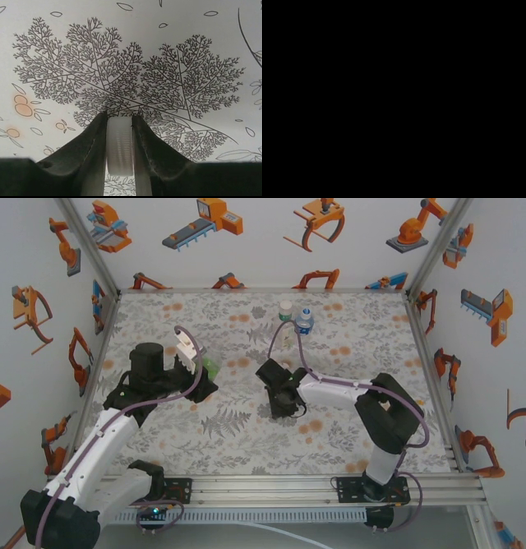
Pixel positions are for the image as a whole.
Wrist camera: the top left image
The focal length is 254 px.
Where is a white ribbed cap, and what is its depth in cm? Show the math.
Location: (119, 147)
Edge pixels: (119, 116), (119, 175)
Size in the image = 175 - 116 = 59 px
True size ≈ 3.4 cm
Distance = focal length · true size / size in the image = 254 · 3.4 / 59 = 14.6 cm
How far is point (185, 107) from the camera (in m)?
0.14
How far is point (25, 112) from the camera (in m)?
0.16
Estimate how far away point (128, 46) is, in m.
0.12
